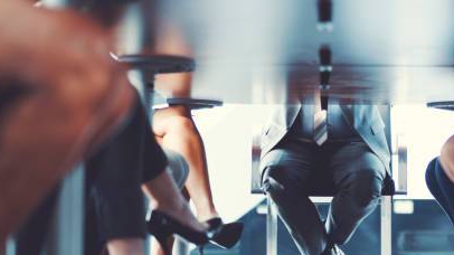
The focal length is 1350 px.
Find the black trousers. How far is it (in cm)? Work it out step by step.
Location: (124, 179)
Opposite edges: (110, 239), (141, 106)
Size in the image = √((141 - 110)² + (239 - 106)²) = 137 px
Real size ≈ 38.0 cm
Depth = focal length · real size / size in the image = 1350 · 38.0 / 137 = 374.5 cm
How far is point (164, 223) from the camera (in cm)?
426.7
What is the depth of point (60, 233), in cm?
325.8
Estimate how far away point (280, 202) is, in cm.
534.2
